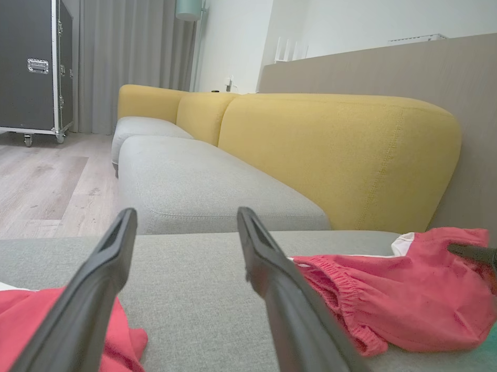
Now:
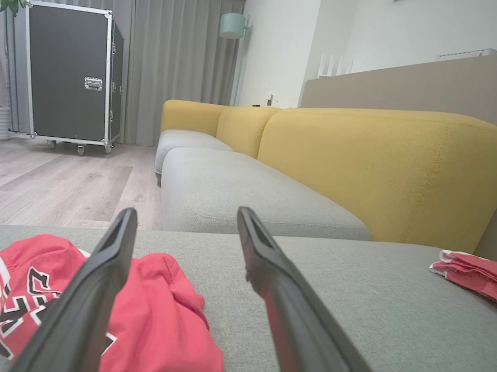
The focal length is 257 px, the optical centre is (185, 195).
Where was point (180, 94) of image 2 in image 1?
[137, 78]
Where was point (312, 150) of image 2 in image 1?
[271, 136]
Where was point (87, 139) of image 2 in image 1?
[35, 128]
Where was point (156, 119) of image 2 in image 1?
[113, 105]
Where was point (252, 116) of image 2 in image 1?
[211, 102]
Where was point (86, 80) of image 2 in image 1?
[30, 62]
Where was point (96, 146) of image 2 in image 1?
[46, 136]
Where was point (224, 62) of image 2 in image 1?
[182, 45]
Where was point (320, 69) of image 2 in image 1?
[277, 54]
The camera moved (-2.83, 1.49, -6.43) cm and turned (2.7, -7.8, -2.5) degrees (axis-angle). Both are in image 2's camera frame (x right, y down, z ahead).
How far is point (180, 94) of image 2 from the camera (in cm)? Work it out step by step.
In image 1: (137, 78)
Lens distortion: small
Corrected for the turn = (137, 78) rotated by (-2.7, 7.8, 2.5) degrees = (178, 93)
Disparity in x = 178 - 180 = -2 px, too small to triangulate
Depth ≈ 344.6 cm
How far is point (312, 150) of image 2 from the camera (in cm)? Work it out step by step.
In image 1: (271, 136)
Lens distortion: small
Corrected for the turn = (271, 136) rotated by (-2.7, 7.8, 2.5) degrees = (313, 150)
Disparity in x = 313 - 312 = 1 px, too small to triangulate
Depth ≈ 111.2 cm
